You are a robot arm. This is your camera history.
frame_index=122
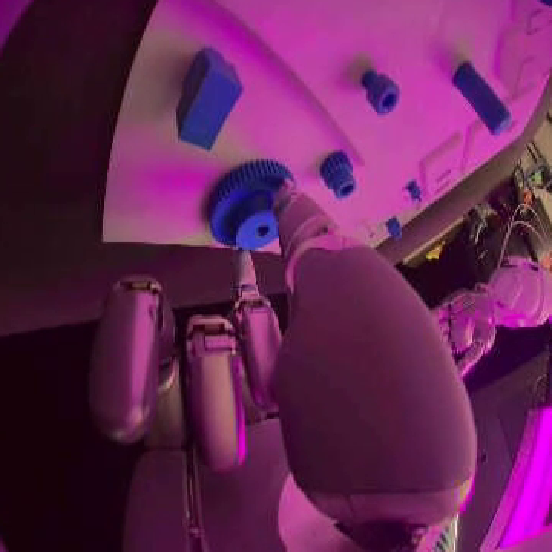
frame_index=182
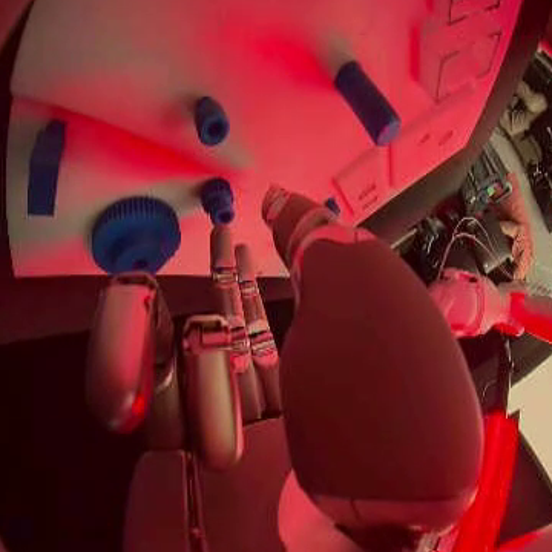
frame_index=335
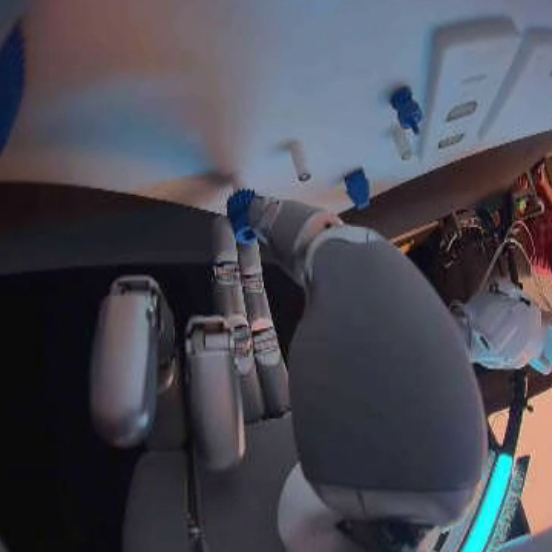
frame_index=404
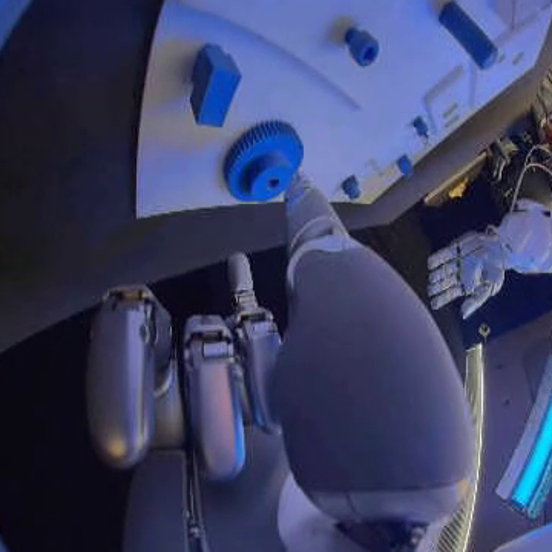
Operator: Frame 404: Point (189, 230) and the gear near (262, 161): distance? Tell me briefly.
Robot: About 10 centimeters.
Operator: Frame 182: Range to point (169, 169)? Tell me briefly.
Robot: Roughly 10 centimeters from the viewpoint.
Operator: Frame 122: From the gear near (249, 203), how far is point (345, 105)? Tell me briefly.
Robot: My estimate is 7 centimeters.
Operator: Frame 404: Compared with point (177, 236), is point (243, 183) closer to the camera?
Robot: Yep
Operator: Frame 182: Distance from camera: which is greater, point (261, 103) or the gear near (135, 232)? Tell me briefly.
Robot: The gear near (135, 232) sits farther back.
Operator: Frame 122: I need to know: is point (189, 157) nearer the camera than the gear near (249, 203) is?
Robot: Yep
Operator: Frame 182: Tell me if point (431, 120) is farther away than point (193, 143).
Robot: Yep
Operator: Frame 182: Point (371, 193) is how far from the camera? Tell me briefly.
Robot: Its depth is about 24 centimeters.
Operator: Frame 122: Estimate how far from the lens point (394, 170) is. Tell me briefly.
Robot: The camera is 17 centimeters from point (394, 170).
